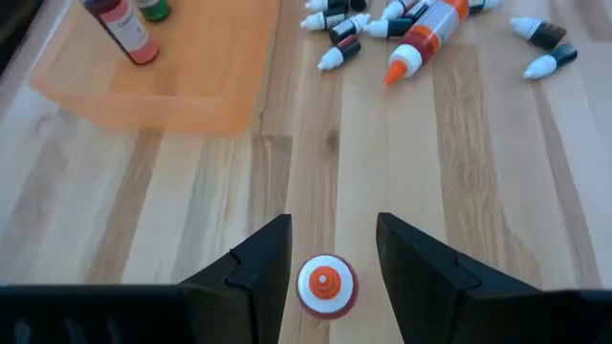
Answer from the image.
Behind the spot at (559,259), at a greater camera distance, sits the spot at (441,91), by 2.6 inches.
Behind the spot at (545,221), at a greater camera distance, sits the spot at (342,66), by 3.0 inches.
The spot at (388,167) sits 10.8 inches from the camera.
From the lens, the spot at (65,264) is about 10.5 inches away.
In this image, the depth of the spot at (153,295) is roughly 1.4 inches.
